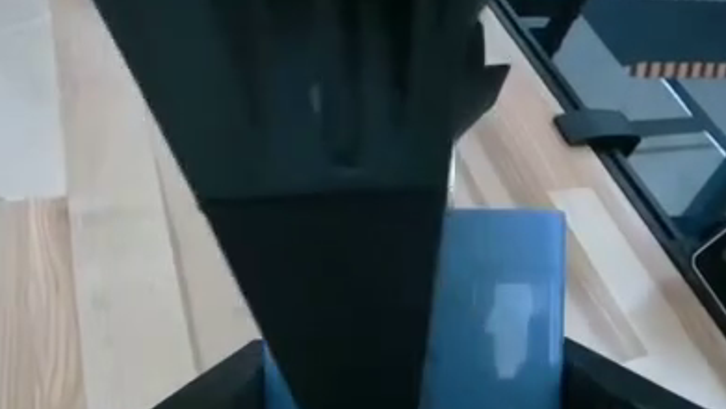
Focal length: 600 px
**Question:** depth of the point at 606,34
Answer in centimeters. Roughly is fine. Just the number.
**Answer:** 211

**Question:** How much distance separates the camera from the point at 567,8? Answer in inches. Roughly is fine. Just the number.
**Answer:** 27

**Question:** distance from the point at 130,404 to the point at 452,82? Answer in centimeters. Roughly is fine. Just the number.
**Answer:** 22

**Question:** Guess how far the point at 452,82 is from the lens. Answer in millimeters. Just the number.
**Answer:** 63

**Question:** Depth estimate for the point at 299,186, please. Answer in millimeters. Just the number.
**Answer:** 65

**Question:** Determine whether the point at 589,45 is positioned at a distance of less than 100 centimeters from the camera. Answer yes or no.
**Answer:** no

